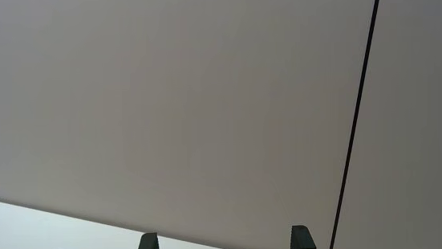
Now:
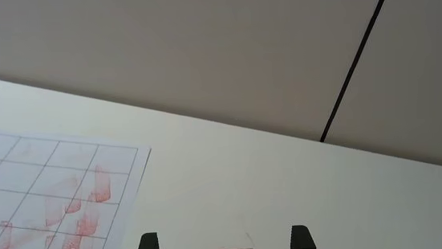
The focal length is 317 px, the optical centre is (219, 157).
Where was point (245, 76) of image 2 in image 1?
[262, 220]
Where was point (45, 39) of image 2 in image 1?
[128, 196]
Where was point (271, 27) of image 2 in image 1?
[278, 188]
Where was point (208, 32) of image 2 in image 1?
[236, 191]
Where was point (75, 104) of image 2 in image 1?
hidden
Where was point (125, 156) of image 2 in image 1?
out of view
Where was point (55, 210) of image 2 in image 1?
out of view
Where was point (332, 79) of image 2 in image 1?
[326, 221]
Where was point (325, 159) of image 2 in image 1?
out of view
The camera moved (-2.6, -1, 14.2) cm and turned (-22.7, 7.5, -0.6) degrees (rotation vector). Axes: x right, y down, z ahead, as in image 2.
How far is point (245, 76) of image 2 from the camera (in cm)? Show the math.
In image 1: (262, 220)
Lens distortion: small
With the camera's turn undone = (262, 220) rotated by (22.7, -7.5, 0.6) degrees = (220, 93)
Disparity in x = 220 - 245 = -25 px
Pixels from centre = 220 - 219 = 1 px
Depth = (focal length * move right - pixels from centre * move ahead) / disparity = (317 * (-2.6) - 1 * 14.2) / (-25) = (-824.2 - 14.2) / (-25) = -838.4 / (-25) = 33.5 cm
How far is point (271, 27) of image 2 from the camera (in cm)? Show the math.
In image 1: (278, 188)
Lens distortion: small
With the camera's turn undone = (278, 188) rotated by (22.7, -7.5, 0.6) degrees = (237, 60)
Disparity in x = 237 - 271 = -34 px
Pixels from centre = 237 - 219 = 18 px
Depth = (focal length * move right - pixels from centre * move ahead) / disparity = (317 * (-2.6) - 18 * 14.2) / (-34) = (-824.2 - 255.6) / (-34) = -1079.8 / (-34) = 31.8 cm
